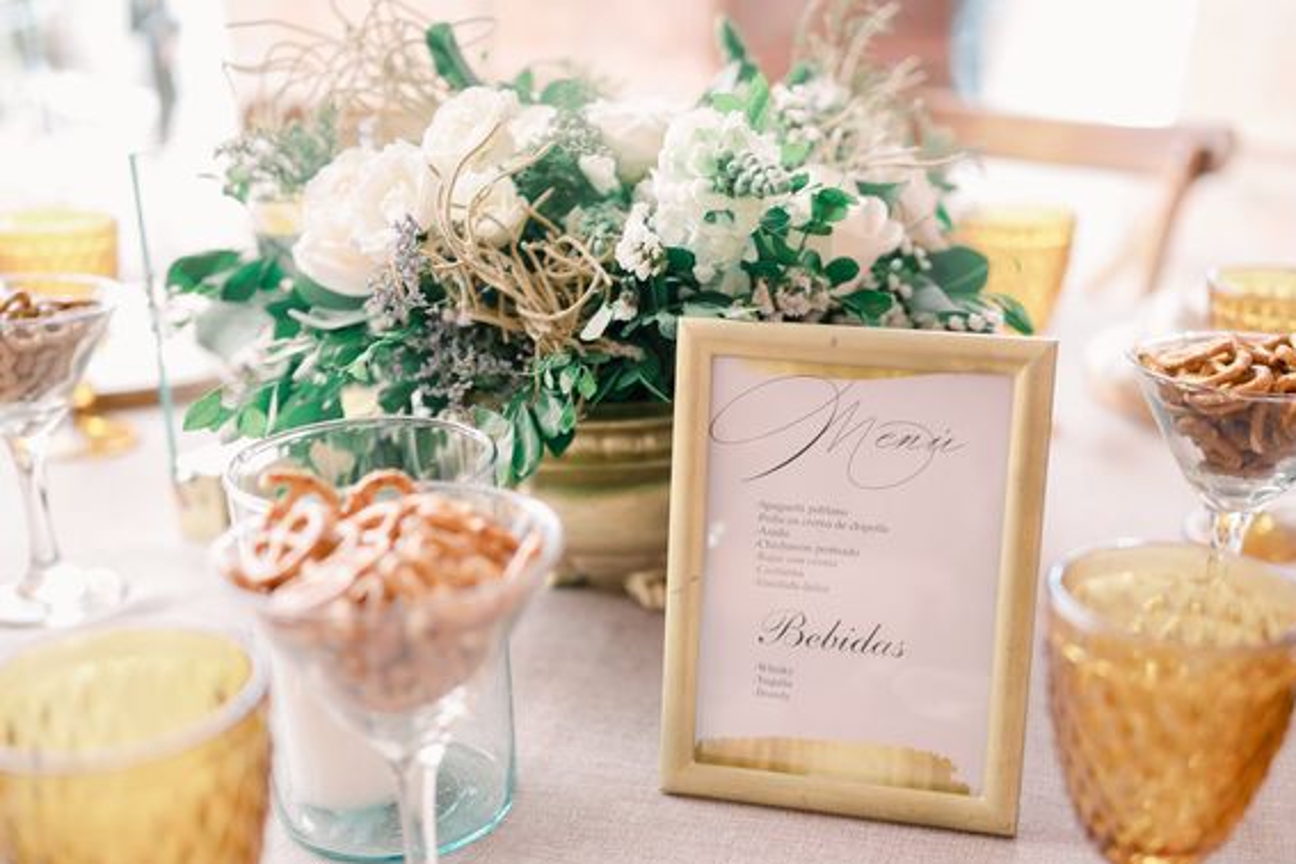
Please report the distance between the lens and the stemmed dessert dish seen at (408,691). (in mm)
approx. 691 mm
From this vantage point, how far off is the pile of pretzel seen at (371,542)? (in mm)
approx. 704 mm
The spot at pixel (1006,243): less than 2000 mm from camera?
yes
